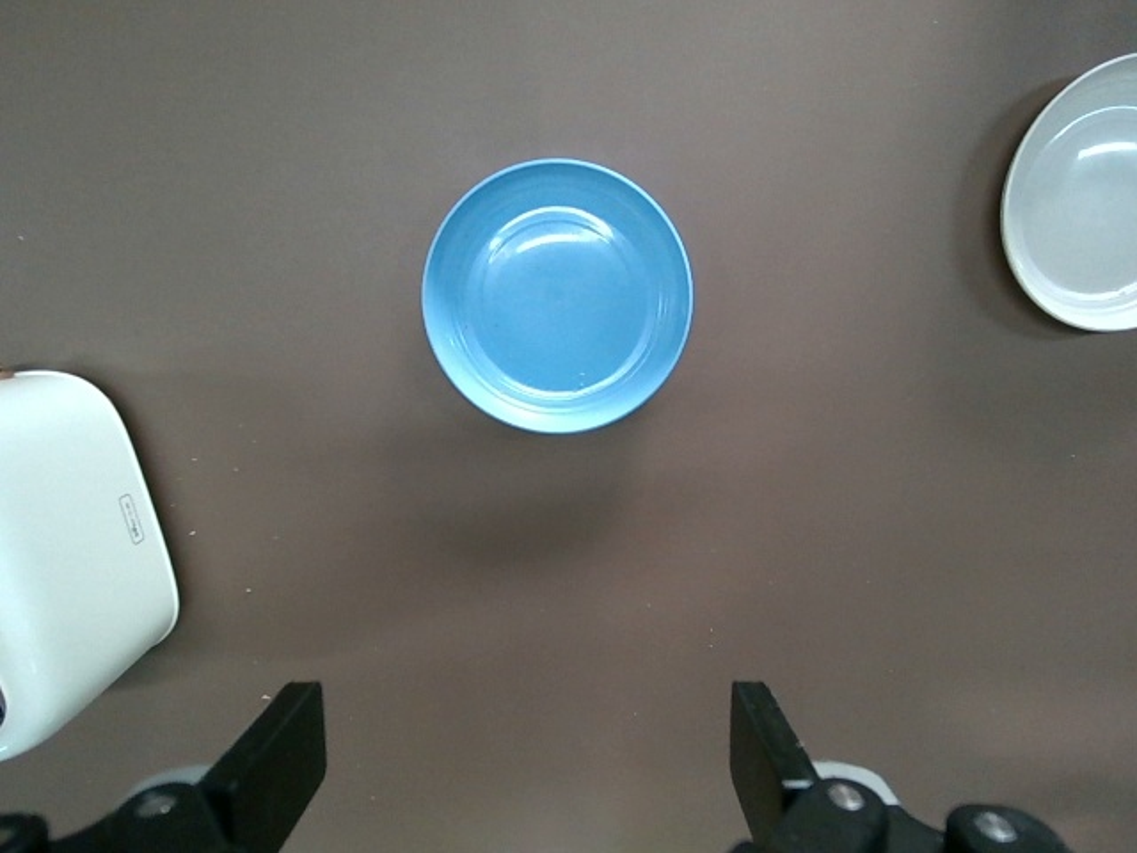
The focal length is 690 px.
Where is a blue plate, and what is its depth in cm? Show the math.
Position in the image: (556, 295)
Edge pixels: (557, 159), (557, 434)
Size in pixels = 434 - 159 = 275 px
Real size ~ 20.0 cm
Distance = focal length * real size / size in pixels = 690 * 20.0 / 275 = 50.2 cm
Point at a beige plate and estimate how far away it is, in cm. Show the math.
Position in the image: (1075, 192)
Edge pixels: (1068, 86), (1068, 324)
Size in pixels = 324 - 86 = 238 px
Real size ~ 17.3 cm
Distance = focal length * real size / size in pixels = 690 * 17.3 / 238 = 50.2 cm
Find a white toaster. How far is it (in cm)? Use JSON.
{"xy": [64, 535], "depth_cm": 43.9}
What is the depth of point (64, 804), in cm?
60.7
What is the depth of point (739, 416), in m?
0.558
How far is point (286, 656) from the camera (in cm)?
58.7
